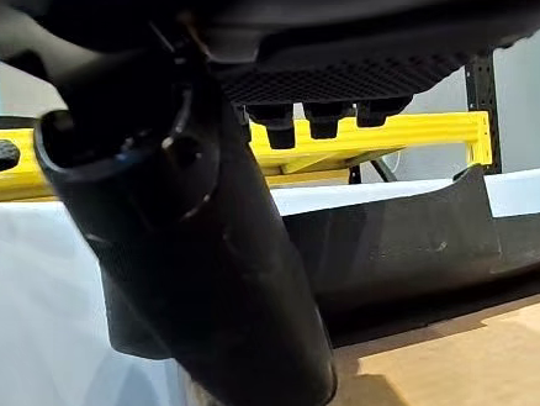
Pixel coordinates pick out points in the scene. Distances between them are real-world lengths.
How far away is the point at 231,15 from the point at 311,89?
0.092 feet

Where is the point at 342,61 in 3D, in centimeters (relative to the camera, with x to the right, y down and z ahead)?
(1.3, -2.4, 6.6)

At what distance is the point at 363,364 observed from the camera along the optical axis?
0.354 feet

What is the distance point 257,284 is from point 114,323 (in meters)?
0.078

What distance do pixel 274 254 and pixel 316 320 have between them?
2.5cm

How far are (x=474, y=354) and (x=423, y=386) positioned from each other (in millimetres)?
25

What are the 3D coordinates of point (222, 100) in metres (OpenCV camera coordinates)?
(-0.008, -0.016, 0.062)

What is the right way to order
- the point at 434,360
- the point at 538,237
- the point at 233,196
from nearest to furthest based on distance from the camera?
the point at 233,196 < the point at 434,360 < the point at 538,237

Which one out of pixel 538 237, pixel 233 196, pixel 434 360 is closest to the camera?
pixel 233 196

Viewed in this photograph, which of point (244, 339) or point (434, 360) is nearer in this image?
point (244, 339)

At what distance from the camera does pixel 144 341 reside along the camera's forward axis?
112 millimetres

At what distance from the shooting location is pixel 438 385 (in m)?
0.091

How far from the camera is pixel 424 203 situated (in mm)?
130

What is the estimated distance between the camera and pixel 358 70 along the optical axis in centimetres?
7.1

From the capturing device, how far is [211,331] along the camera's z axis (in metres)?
0.068

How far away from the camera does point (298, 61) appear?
2.53 inches

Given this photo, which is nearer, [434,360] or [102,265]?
[102,265]

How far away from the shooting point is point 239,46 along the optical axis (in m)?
0.059

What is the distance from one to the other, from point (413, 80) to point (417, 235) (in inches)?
2.61

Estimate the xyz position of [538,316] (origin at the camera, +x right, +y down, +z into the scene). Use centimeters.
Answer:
(9.5, 4.0, 12.4)

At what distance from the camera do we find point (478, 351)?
10.6 centimetres

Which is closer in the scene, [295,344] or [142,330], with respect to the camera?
[295,344]
